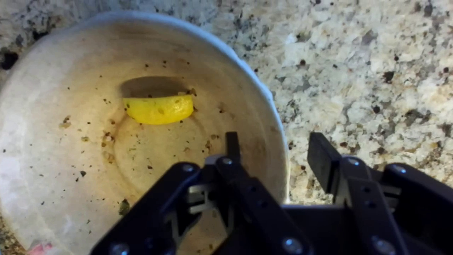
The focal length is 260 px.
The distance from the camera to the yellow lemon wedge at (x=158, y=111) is 7.9 inches.
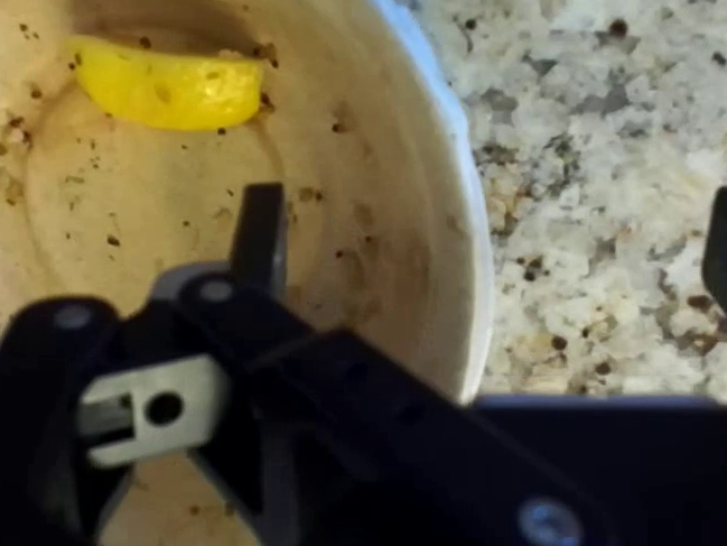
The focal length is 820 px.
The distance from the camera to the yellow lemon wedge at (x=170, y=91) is 8.6 inches.
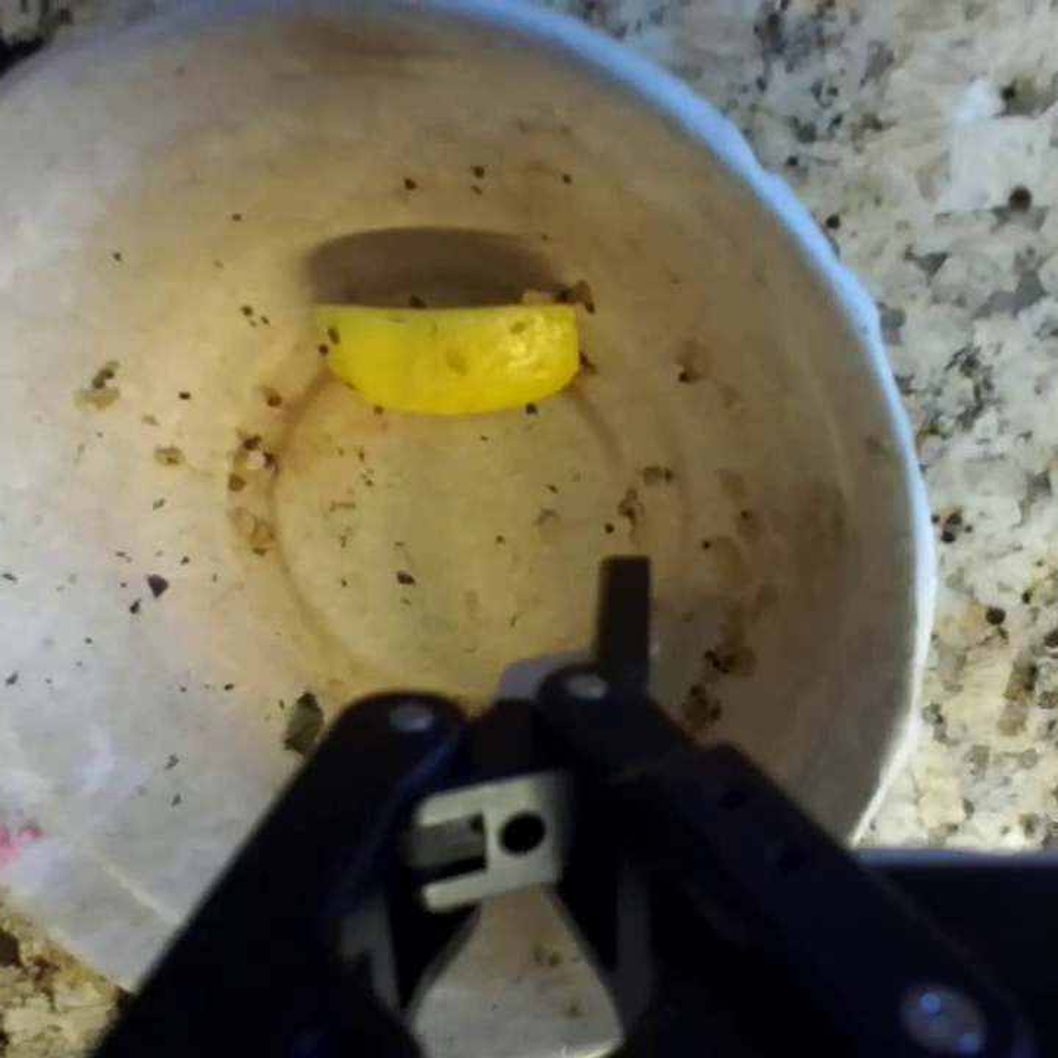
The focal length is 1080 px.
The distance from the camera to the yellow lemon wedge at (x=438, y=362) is 8.7 inches.
